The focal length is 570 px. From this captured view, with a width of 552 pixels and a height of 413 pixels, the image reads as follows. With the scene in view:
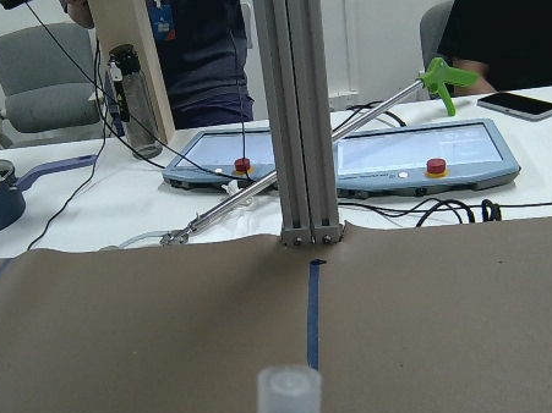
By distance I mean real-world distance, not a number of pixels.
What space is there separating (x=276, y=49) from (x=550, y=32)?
1.088m

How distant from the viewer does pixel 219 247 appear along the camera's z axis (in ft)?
2.205

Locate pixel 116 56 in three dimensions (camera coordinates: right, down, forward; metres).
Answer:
(-0.322, -0.304, 1.137)

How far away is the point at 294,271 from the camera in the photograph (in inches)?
24.01

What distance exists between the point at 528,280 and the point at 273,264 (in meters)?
0.252

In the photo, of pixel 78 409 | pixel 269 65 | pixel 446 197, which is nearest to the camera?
pixel 78 409

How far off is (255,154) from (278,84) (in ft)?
1.775

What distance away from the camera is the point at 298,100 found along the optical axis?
0.564 metres

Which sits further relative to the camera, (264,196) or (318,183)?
(264,196)

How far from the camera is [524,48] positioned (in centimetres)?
140.1

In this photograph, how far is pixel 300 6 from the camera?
52.3 centimetres

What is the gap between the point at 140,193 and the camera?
1076 mm

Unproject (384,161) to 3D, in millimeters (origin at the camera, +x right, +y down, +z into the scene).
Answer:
(187, -77, 994)

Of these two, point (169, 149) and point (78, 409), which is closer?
point (78, 409)

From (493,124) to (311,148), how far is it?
0.591m

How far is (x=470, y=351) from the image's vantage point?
0.479 metres

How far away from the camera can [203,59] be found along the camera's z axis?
1.513 m

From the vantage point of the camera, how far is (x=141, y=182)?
112.0 cm

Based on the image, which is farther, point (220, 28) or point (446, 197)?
point (220, 28)

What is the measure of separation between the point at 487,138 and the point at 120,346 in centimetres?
74.9

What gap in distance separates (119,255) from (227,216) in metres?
0.271

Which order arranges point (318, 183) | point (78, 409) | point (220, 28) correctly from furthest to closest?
point (220, 28)
point (318, 183)
point (78, 409)

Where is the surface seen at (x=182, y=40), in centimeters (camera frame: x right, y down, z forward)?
(-24.7, -44.0, 150.3)
